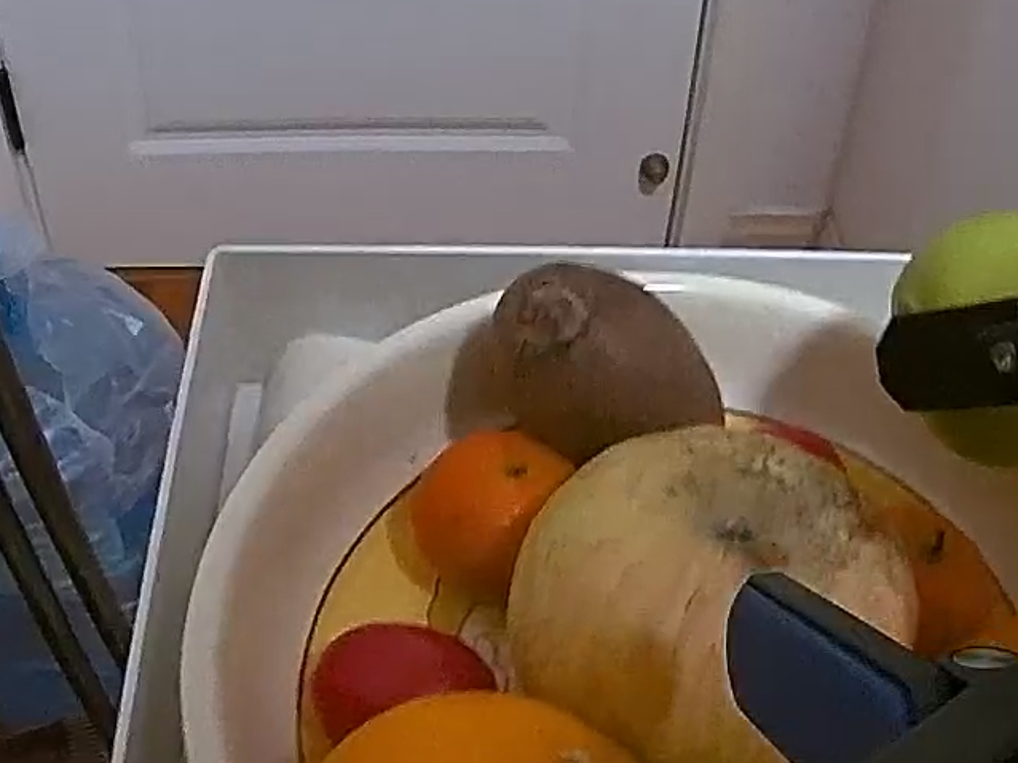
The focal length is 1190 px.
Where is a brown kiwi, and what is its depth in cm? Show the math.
Position in the image: (581, 359)
Edge pixels: (503, 380), (685, 327)
Span in pixels = √((685 − 503)² + (380 − 327)²) = 190 px
Actual span ≈ 4.0 cm
Depth = focal length × actual span ÷ span in pixels = 1190 × 4.0 ÷ 190 = 25.1 cm
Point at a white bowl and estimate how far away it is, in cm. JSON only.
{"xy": [222, 540], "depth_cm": 23.0}
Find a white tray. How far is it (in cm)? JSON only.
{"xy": [211, 417], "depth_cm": 26.5}
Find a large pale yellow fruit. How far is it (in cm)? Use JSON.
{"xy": [669, 572], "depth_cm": 18.5}
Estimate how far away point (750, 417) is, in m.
0.274
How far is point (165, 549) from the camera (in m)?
0.225
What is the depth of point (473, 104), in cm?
127.0
